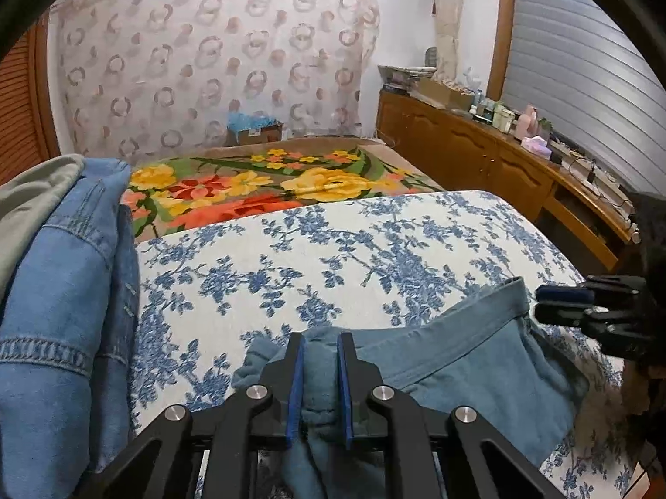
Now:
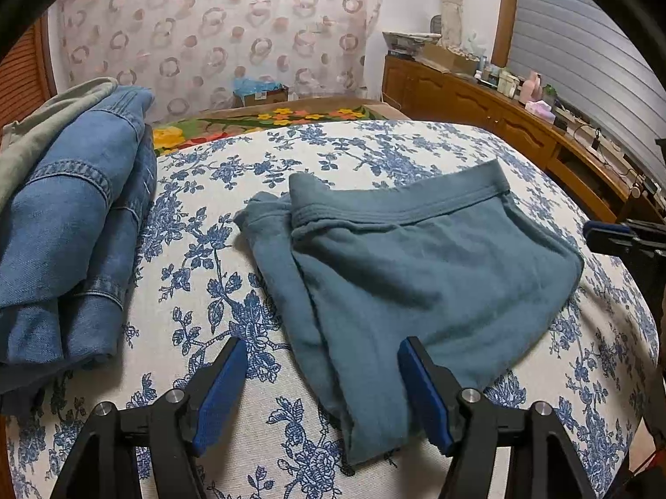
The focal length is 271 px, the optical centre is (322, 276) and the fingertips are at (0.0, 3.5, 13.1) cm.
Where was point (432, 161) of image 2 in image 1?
[444, 259]
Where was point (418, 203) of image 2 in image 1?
[437, 350]
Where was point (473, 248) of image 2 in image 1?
[485, 401]
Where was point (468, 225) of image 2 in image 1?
[483, 367]
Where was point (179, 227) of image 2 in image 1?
[171, 366]
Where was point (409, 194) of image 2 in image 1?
[429, 338]
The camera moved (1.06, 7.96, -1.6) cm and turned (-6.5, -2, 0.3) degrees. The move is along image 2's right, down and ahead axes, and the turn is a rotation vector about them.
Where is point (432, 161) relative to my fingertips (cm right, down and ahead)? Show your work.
Same point in image 1: (444, 259)
Lens distortion: too large to triangulate
Depth by eye ≈ 25.6 cm
Right of the camera ≈ 11.8 cm
Down from the camera ≈ -12.4 cm
From the fingertips = (right, down, depth) − fingertips = (11.8, -12.4, 25.6) − (0.0, 3.5, 13.1) = (11.8, -15.9, 12.5) cm
Is that point where the fingertips would close? no
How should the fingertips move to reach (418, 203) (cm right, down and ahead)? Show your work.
Same point in image 1: (437, 350)
Lens distortion: too large to triangulate
Depth by eye ≈ 17.5 cm
Right of the camera ≈ 6.7 cm
Down from the camera ≈ -5.0 cm
From the fingertips = (right, down, depth) − fingertips = (6.7, -5.0, 17.5) − (0.0, 3.5, 13.1) = (6.7, -8.5, 4.4) cm
Is that point where the fingertips would close? no
